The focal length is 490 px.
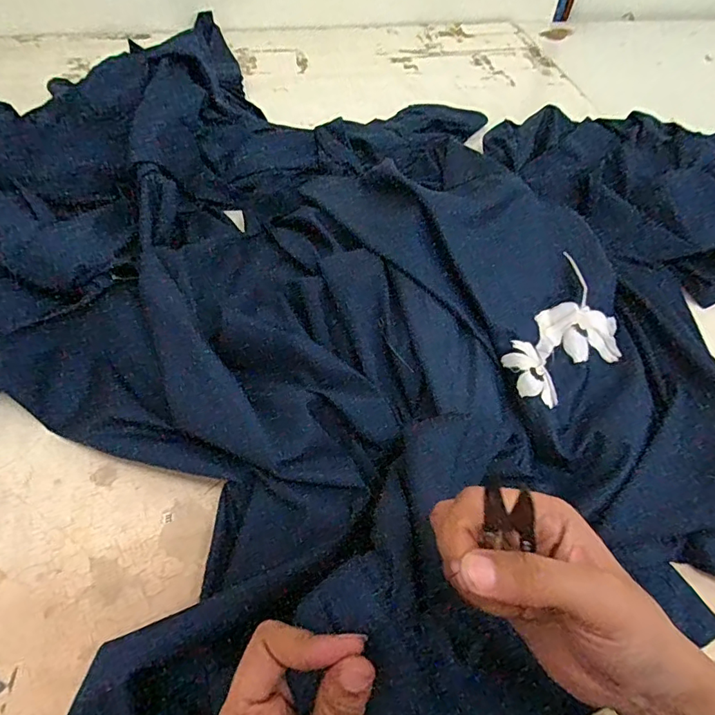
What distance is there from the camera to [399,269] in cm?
46.6

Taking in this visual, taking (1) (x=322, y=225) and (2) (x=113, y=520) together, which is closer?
(2) (x=113, y=520)

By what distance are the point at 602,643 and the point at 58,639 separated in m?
0.36

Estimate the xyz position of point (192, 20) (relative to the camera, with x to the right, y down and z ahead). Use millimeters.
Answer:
(-316, -647, 948)

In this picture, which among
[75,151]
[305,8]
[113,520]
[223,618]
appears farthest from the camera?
[305,8]

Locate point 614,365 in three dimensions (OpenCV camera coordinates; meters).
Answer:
(0.247, 0.008, 0.475)

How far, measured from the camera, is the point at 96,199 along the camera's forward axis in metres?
0.51

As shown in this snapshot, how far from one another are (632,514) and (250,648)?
326 millimetres

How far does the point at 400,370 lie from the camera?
43.5cm

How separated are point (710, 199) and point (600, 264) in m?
0.24

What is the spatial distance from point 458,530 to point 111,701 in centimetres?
25.8

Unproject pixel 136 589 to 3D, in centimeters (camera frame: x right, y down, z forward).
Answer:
(-16.9, 17.6, 37.6)

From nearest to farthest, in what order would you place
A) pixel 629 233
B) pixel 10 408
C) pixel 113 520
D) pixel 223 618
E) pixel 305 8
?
pixel 223 618, pixel 113 520, pixel 10 408, pixel 629 233, pixel 305 8

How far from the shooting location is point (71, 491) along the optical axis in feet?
1.37

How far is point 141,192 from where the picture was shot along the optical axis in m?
0.52

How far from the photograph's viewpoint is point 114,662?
1.039 ft

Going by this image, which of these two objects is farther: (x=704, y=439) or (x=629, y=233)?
(x=629, y=233)

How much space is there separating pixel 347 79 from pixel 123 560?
0.84 metres

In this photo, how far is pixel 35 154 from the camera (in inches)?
20.86

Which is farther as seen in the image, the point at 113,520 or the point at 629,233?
the point at 629,233

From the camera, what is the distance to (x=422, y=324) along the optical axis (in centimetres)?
45.1

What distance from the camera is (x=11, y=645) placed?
34.8cm

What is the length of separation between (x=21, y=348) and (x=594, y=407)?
515 millimetres
